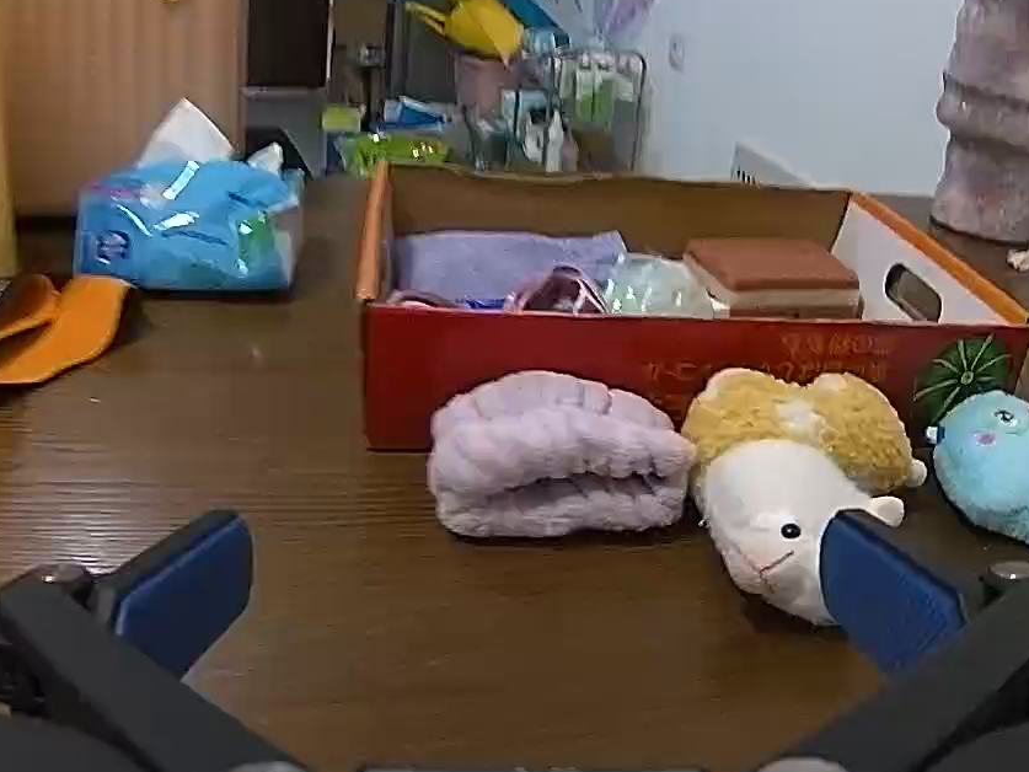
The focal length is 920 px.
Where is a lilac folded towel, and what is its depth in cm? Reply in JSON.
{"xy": [557, 470], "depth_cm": 33.2}
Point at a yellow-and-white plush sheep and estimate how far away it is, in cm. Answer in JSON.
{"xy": [791, 482], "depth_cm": 31.2}
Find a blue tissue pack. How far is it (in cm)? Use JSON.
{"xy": [188, 224], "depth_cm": 50.3}
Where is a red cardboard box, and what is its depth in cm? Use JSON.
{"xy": [482, 344], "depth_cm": 37.2}
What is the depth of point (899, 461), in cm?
36.3
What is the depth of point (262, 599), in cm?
29.8
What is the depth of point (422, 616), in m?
0.300
